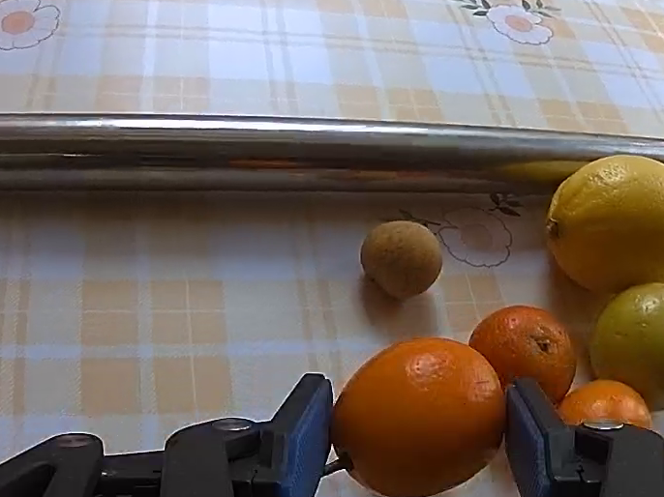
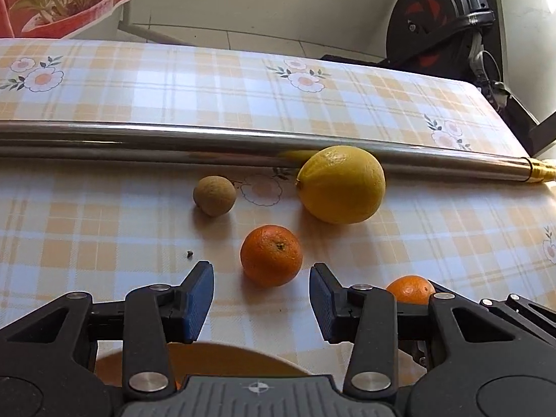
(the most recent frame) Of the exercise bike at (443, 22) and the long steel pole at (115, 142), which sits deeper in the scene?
It's the exercise bike.
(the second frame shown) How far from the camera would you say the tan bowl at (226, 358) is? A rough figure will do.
18 centimeters from the camera.
